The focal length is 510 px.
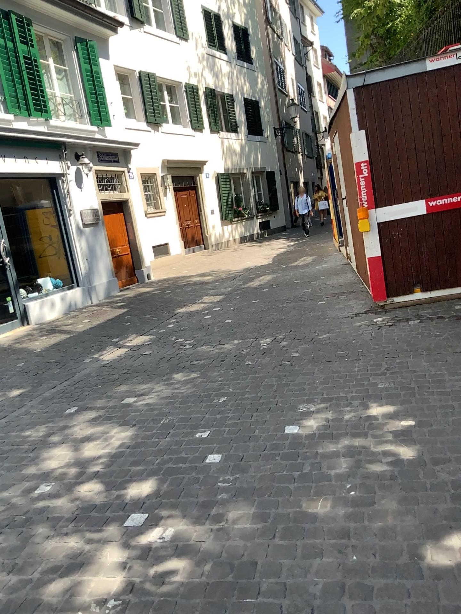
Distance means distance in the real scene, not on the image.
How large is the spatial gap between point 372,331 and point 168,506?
292 centimetres

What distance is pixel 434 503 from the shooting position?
2160 millimetres

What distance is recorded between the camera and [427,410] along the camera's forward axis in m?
2.99

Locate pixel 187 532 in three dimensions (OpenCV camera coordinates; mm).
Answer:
(-198, 1022, 2295)

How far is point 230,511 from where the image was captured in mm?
2395

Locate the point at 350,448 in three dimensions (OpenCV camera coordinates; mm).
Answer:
(640, 770, 2742)

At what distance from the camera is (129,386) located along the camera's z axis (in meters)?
4.54

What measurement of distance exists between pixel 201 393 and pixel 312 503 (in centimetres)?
183

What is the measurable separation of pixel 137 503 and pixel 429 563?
1421 millimetres

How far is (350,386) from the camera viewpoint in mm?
3598

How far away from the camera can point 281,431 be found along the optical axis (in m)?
3.11

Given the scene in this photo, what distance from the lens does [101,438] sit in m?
3.51

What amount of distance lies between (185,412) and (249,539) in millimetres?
1612

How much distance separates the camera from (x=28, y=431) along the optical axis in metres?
3.88

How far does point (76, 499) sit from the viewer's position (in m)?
2.77

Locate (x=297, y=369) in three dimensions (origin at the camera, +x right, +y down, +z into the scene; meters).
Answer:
(0.54, 0.53, 4.18)

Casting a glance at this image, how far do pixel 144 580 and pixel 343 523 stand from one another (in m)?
0.85

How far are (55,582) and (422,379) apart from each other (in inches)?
98.8
